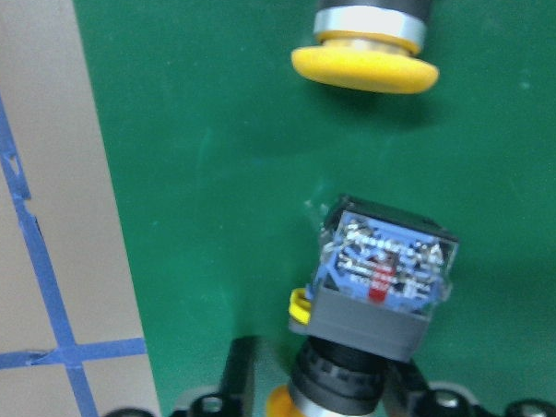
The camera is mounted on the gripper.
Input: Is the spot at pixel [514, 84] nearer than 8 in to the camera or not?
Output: yes
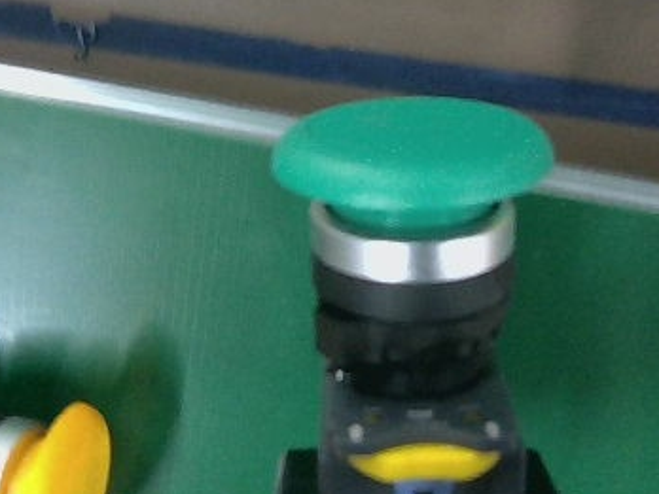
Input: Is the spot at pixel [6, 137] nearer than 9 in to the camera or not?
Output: yes
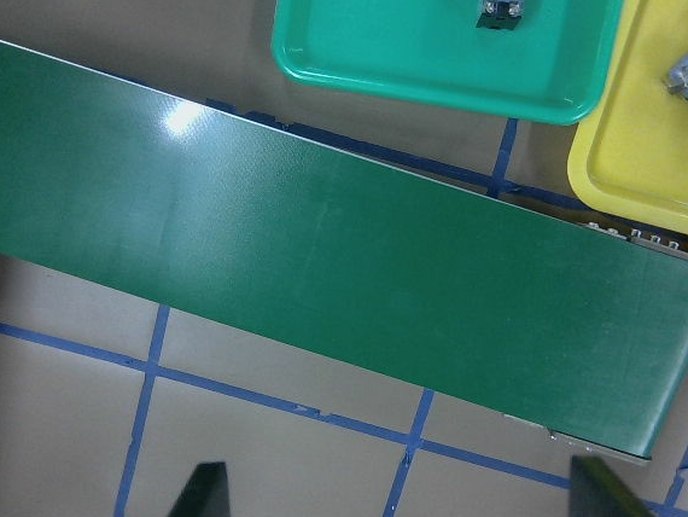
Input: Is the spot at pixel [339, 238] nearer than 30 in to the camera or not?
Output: yes
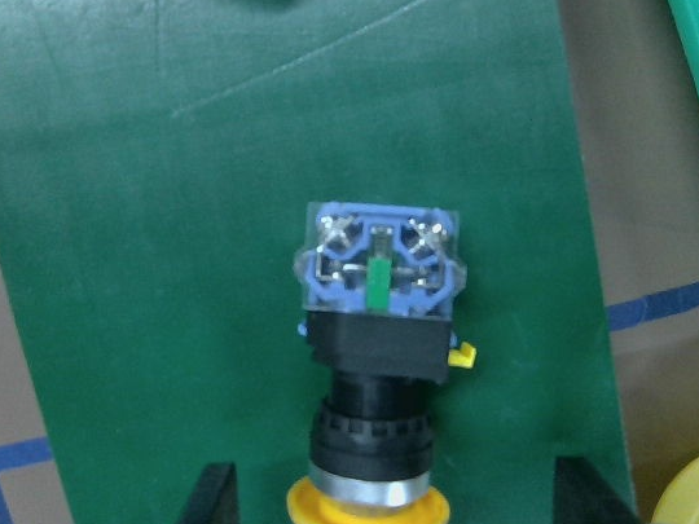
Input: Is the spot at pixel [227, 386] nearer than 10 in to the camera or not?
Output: yes
